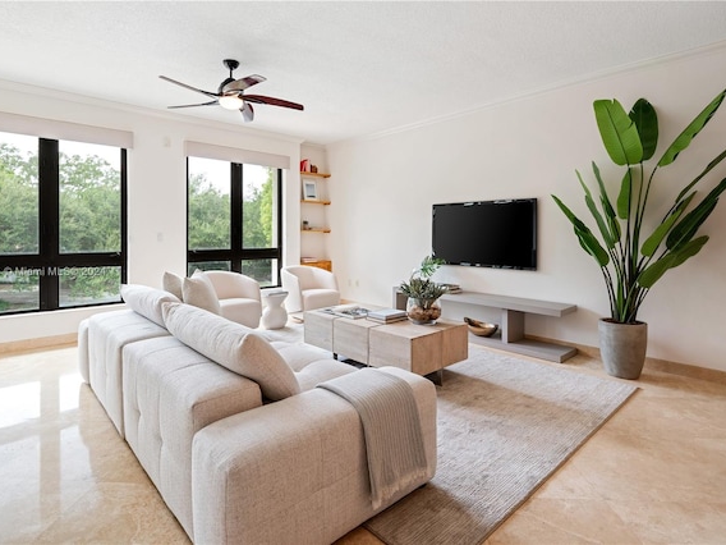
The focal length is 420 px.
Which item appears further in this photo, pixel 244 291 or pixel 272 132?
pixel 272 132

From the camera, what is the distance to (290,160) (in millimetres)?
6296

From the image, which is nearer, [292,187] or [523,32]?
[523,32]

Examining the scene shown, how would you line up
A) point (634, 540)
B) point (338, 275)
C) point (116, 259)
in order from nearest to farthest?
point (634, 540) → point (116, 259) → point (338, 275)

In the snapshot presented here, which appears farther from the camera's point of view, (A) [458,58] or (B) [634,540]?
(A) [458,58]

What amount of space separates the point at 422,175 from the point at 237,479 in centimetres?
486

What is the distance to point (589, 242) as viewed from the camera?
3.54 m

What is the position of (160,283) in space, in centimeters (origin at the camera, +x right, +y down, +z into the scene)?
(-246, 13, 505)

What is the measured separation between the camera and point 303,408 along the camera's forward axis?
155 centimetres

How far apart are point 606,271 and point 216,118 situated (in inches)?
183

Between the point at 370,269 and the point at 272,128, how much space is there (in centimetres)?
243

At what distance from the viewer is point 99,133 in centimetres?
449

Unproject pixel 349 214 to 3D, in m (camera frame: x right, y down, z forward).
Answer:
(-0.22, -0.92, 6.65)

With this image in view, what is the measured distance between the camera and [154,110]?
4.84 meters

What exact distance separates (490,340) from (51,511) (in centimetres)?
384

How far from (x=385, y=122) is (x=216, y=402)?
15.7 ft

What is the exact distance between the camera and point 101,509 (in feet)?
5.74

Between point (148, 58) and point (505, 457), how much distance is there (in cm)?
393

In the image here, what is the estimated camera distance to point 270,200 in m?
6.25

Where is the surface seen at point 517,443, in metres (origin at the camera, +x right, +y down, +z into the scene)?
(0.86, 0.95, 2.38)

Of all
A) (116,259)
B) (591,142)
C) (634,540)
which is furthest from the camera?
(116,259)

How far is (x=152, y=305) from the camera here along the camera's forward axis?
2.43m

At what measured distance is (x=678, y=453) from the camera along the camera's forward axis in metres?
2.32
